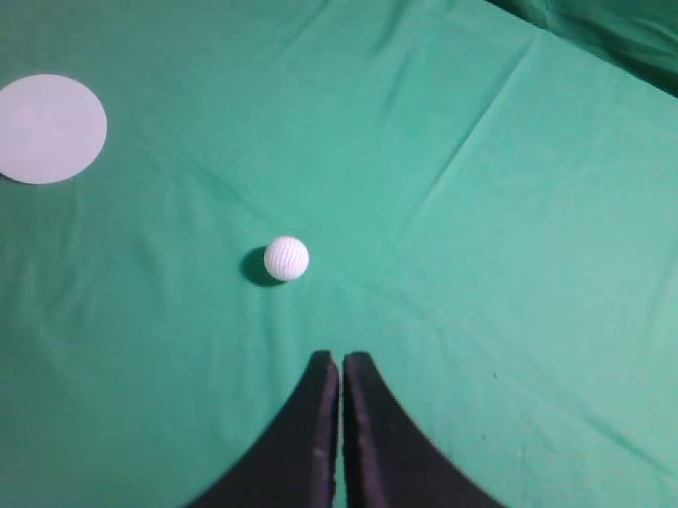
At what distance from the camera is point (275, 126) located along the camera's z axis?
0.550m

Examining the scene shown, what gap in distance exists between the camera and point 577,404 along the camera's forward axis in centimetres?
44.8

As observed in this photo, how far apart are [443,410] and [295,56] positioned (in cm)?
40.0

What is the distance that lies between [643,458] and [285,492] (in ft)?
1.549

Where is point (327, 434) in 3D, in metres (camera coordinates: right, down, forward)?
(-0.002, 0.031, 0.082)

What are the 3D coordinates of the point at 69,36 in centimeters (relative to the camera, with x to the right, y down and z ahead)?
(-31.0, -22.7, 59.8)

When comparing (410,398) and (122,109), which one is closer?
(410,398)

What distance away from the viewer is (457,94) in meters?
0.561

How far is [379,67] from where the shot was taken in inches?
22.62

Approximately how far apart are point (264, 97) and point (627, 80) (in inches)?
15.49

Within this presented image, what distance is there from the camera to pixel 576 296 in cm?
48.2

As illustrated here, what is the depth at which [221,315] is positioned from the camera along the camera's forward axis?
47.7 cm

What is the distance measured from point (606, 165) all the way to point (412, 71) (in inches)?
8.79

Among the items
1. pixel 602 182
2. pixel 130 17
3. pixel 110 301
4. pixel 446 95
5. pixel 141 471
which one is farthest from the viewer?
pixel 130 17

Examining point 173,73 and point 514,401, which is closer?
point 514,401

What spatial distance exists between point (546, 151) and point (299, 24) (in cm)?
30.8

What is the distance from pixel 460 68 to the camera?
0.573m

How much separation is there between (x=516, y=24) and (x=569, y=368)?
1.250 feet

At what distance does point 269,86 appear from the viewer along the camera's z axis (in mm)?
569

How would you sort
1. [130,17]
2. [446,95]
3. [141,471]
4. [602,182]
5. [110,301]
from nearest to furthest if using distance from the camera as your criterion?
[141,471], [110,301], [602,182], [446,95], [130,17]

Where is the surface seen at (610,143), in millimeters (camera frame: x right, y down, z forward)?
(277, -95, 539)

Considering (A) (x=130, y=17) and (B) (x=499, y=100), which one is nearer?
(B) (x=499, y=100)

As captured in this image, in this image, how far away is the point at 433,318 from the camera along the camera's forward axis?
47.5 cm
